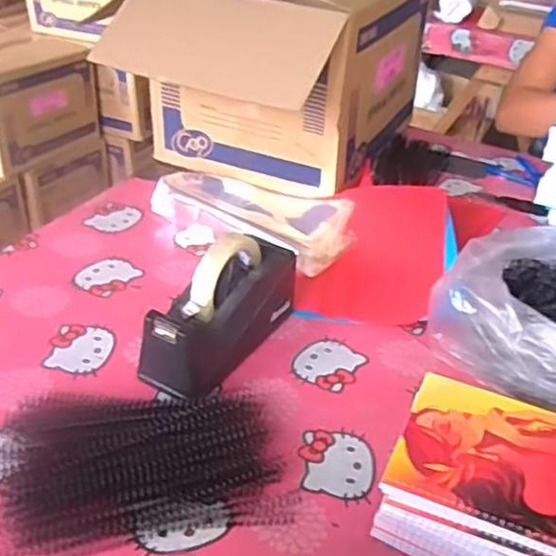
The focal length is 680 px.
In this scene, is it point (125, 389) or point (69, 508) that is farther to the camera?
point (125, 389)

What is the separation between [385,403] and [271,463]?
0.528ft

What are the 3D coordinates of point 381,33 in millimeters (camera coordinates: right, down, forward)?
(161, -380, 1055)

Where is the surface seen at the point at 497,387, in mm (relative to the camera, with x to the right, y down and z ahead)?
(239, 119, 735)

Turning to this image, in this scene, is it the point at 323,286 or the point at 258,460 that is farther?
the point at 323,286

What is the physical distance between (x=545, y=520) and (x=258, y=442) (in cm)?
26.0

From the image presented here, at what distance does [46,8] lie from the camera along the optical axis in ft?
7.867

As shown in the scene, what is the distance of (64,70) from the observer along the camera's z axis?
2.235 meters

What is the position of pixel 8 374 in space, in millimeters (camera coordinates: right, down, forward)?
(-288, 104, 740)

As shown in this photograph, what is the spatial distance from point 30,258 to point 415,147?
720 mm

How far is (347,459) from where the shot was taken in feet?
2.166

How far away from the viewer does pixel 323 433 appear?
0.687 m

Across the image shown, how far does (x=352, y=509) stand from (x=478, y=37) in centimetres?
195.7

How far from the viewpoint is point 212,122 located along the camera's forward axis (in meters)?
1.113

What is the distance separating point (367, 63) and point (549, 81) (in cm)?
41.3

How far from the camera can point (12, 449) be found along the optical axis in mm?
644

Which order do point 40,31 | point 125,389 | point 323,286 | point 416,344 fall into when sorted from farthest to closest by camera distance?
point 40,31, point 323,286, point 416,344, point 125,389

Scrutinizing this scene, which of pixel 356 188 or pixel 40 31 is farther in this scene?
pixel 40 31

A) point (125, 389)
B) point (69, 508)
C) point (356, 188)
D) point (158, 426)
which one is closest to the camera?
point (69, 508)

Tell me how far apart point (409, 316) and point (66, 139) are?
5.996 feet

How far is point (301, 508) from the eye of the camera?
0.611 metres

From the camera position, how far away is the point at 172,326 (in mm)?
682

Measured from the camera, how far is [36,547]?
56.4 cm
